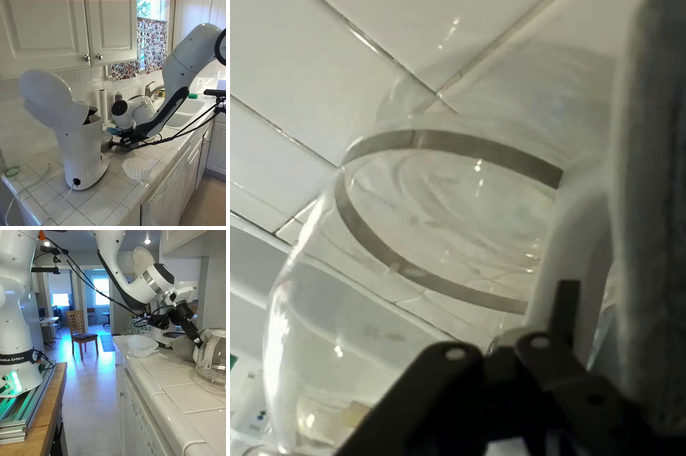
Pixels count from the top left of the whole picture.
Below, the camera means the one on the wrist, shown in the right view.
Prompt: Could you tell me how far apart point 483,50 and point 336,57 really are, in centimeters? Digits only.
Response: 7.3

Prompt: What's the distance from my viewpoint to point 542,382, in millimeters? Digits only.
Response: 110

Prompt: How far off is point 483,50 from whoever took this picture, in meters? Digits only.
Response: 0.207

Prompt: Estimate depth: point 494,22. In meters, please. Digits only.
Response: 0.194

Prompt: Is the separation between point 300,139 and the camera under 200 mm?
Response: nope

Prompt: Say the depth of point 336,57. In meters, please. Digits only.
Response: 0.247

